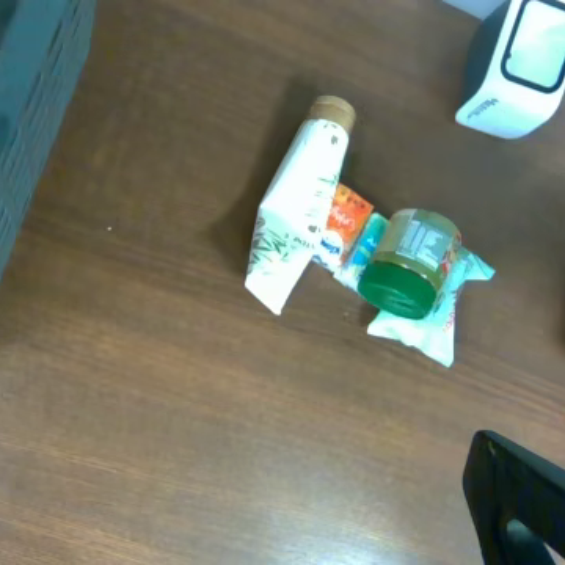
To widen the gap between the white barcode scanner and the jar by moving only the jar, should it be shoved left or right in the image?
Left.
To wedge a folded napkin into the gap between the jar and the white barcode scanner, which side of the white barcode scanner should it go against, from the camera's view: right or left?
Left.
